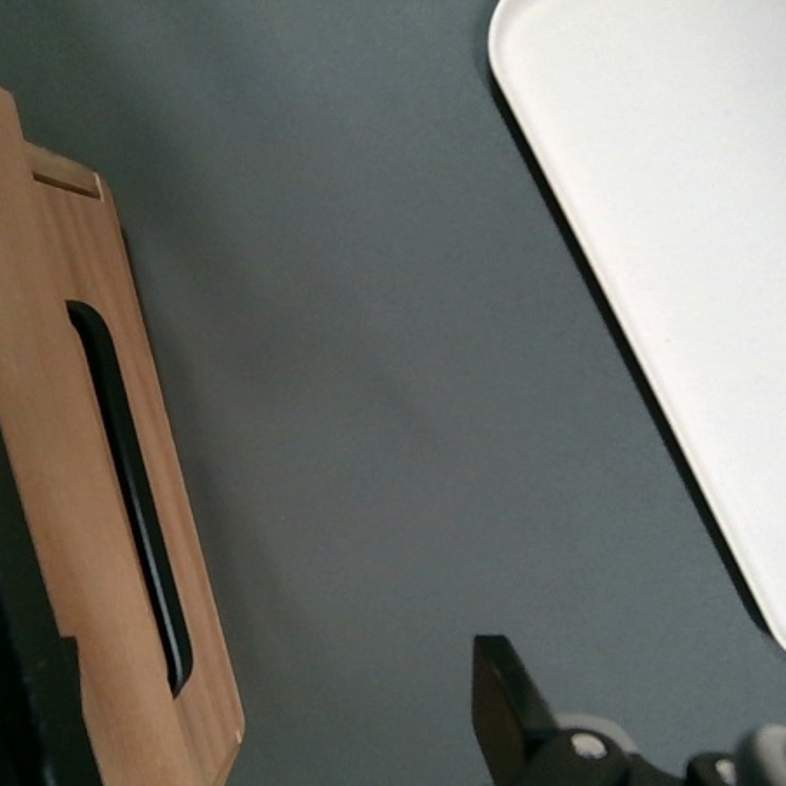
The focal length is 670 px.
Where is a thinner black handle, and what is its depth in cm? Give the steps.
Pixel: (91, 329)
Edges: (84, 302), (186, 680)
Apparent span = √((186 − 84)² + (680 − 302)²) = 392 px
Physical span ≈ 15.4 cm
Depth = focal length × physical span ÷ apparent span = 670 × 15.4 ÷ 392 = 26.3 cm
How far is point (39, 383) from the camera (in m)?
0.19
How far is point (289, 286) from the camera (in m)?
0.36
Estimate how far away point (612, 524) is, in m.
0.36
